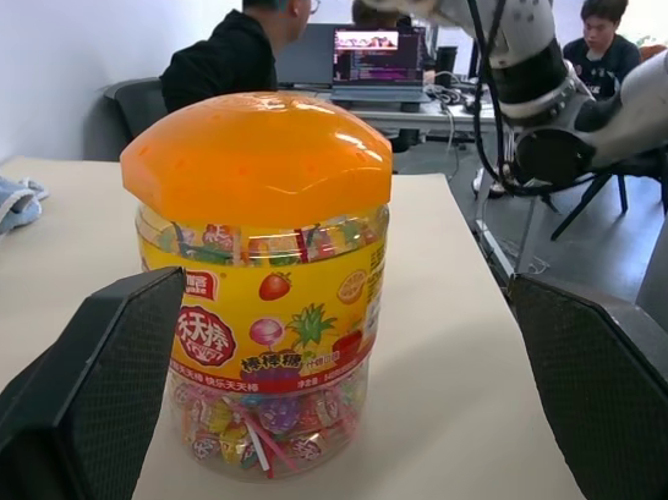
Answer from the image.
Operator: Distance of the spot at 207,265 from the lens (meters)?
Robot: around 0.215 m
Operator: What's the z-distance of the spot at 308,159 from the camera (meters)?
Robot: around 0.209 m
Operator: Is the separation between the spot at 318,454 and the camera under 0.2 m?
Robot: no
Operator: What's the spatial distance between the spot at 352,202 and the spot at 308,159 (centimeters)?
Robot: around 2.8 cm
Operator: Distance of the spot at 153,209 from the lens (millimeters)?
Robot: around 217 mm
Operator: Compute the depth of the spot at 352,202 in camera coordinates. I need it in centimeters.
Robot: around 21.9 cm
